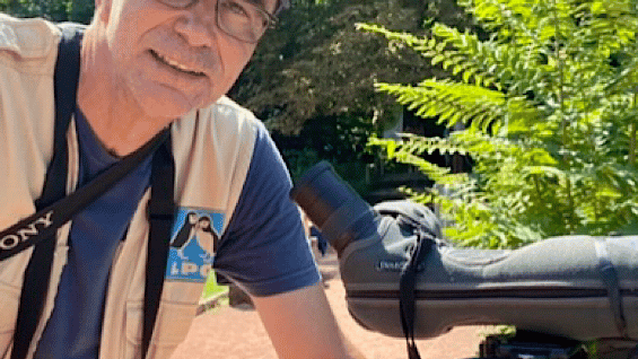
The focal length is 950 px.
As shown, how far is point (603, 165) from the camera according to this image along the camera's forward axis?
5.02m

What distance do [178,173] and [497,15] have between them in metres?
4.14

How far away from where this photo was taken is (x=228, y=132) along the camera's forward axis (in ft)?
6.63

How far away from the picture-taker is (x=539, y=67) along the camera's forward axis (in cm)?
549

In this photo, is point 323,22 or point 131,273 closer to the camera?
point 131,273

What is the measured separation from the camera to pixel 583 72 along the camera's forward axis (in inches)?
214

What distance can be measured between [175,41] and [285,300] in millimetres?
642

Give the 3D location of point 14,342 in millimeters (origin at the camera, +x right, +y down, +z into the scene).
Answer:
(-558, 298, 1731)

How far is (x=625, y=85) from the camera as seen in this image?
209 inches

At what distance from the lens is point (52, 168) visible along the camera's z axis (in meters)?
1.76

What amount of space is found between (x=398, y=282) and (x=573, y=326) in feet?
0.83

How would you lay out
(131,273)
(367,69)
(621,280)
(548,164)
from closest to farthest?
(621,280) → (131,273) → (548,164) → (367,69)

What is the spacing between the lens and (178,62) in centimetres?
178

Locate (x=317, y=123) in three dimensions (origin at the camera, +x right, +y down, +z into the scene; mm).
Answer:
(-32, -1517, 26244)

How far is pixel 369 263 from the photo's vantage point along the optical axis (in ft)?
4.64

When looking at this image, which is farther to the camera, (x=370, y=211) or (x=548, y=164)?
(x=548, y=164)

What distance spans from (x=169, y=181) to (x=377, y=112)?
66.6ft

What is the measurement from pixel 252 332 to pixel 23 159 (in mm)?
7850

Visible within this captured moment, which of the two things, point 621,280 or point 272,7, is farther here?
point 272,7

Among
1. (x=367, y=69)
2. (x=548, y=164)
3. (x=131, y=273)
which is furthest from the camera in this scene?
(x=367, y=69)

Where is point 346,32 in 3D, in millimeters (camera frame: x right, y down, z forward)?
(616, -3341, 21970)

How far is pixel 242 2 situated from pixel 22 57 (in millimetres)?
429

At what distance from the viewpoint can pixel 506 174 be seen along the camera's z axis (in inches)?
222
